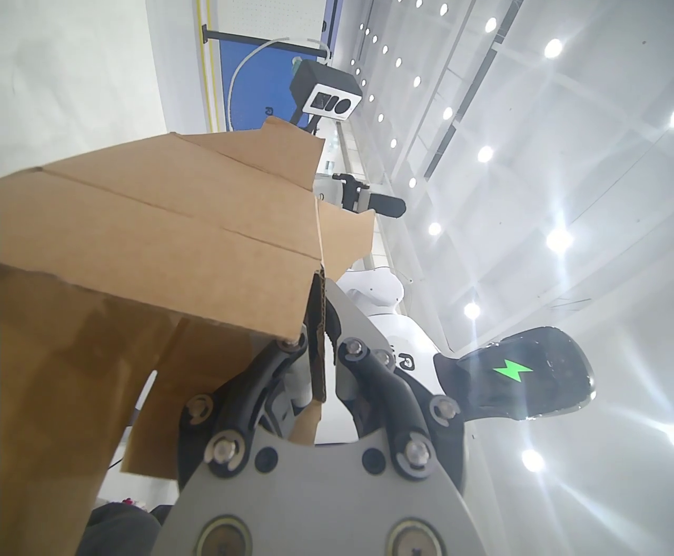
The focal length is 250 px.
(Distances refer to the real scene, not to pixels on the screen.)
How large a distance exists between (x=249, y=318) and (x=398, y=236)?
20.897ft

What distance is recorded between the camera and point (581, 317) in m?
3.07

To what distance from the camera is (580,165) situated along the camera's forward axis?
2946 millimetres

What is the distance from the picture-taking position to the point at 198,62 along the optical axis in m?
2.14

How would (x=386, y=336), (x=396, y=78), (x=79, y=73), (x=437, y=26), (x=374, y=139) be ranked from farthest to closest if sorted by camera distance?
(x=374, y=139)
(x=396, y=78)
(x=437, y=26)
(x=386, y=336)
(x=79, y=73)

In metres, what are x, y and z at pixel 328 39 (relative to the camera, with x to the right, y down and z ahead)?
(0.058, -2.293, 2.253)

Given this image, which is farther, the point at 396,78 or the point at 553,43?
the point at 396,78

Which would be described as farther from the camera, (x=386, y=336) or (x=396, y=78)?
(x=396, y=78)

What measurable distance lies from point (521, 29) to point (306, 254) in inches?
225.20

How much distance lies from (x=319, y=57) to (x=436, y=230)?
3895 mm

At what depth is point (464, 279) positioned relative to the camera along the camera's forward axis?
182.63 inches

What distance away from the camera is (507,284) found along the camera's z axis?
12.946 ft

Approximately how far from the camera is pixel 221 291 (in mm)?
78

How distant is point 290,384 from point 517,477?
525.1cm

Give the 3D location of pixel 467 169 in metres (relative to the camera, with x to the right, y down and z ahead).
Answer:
(2.647, -2.066, 4.490)

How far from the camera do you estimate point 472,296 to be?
4.47m

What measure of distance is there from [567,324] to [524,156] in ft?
8.18

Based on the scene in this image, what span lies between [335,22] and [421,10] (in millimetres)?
4492

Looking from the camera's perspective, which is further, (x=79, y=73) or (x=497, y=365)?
(x=497, y=365)

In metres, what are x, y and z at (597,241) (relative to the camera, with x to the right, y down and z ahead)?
(3.405, -0.503, 2.879)

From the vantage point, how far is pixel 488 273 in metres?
4.22

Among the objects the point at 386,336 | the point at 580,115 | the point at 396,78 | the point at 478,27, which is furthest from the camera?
the point at 396,78

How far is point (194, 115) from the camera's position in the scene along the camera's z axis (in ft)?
7.34
